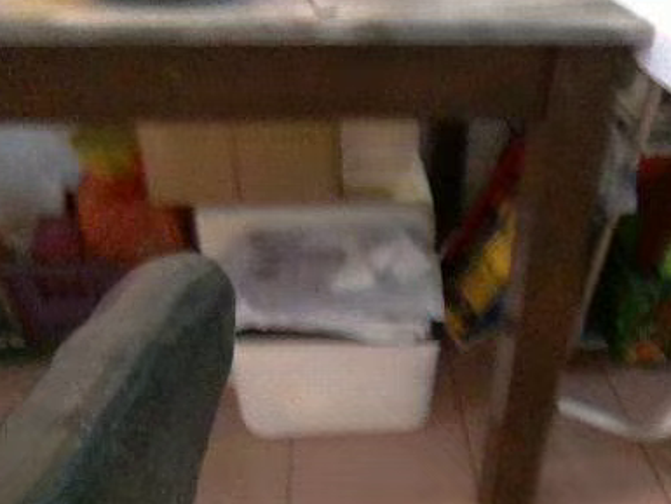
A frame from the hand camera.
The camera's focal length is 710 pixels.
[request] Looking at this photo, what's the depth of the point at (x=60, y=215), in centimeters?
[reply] 121.8 centimeters.
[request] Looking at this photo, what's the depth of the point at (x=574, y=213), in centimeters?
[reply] 68.0 centimeters.
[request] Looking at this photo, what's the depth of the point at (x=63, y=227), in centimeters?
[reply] 121.7 centimeters.
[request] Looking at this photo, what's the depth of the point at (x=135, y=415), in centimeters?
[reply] 6.9 centimeters.
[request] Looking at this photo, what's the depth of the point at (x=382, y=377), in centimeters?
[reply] 105.2 centimeters.
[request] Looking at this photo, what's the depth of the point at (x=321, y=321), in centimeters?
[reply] 97.3 centimeters.
